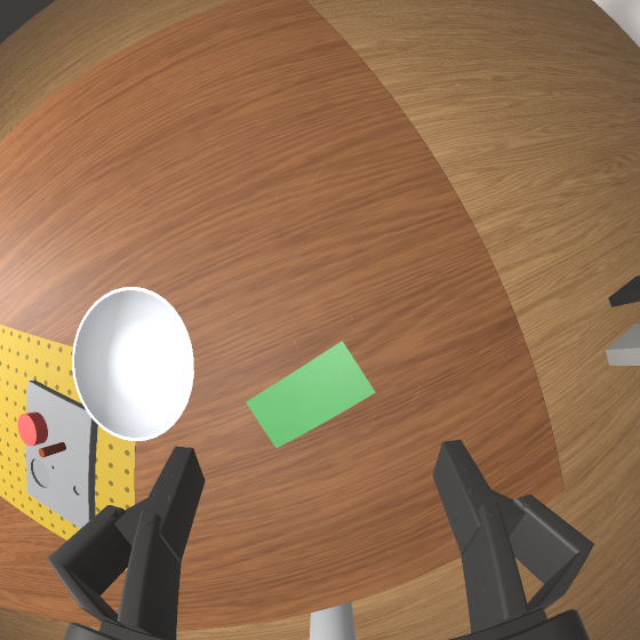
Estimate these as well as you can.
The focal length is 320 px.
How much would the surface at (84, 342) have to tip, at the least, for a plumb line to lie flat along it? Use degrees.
27
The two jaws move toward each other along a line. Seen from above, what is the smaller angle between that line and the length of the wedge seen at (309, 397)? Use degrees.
31
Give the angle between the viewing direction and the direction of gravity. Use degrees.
6
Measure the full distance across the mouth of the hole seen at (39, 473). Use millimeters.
37
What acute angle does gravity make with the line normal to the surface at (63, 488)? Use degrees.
0
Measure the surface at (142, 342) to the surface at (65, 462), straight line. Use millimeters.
171
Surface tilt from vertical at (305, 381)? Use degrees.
77
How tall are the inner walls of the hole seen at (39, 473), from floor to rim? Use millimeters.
4
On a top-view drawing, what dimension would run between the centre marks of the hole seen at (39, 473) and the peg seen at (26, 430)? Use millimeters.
58
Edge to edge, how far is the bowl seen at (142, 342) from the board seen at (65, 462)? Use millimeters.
23
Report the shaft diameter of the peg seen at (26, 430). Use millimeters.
36
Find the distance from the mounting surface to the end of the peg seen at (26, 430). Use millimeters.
19
